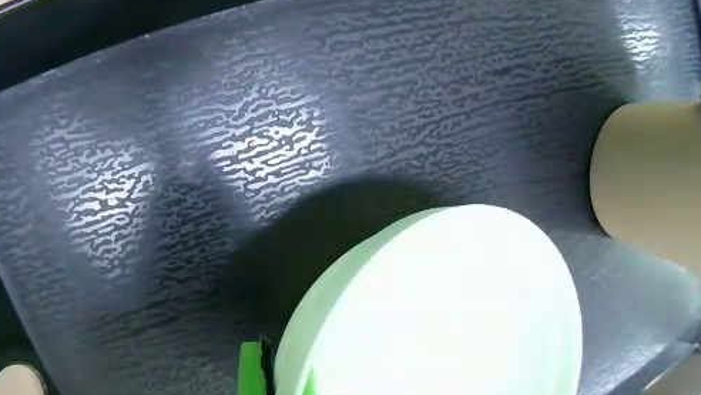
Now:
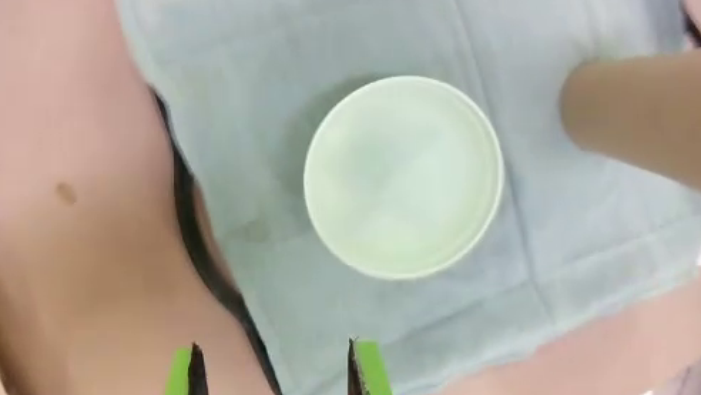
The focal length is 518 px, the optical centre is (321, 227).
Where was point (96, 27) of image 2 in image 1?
out of view
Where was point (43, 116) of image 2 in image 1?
out of view
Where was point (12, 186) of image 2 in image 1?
out of view
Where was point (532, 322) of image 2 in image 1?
out of view
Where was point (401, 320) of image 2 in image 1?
out of view
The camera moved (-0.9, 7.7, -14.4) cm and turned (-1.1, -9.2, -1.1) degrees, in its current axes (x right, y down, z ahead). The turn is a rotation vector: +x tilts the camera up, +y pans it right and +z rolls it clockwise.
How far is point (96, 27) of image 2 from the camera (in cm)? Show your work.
Match in image 1: out of view, so can't triangulate
Depth by eye ≈ 28.4 cm
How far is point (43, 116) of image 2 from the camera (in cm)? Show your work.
Match in image 1: out of view, so can't triangulate
Depth by eye ≈ 29.3 cm
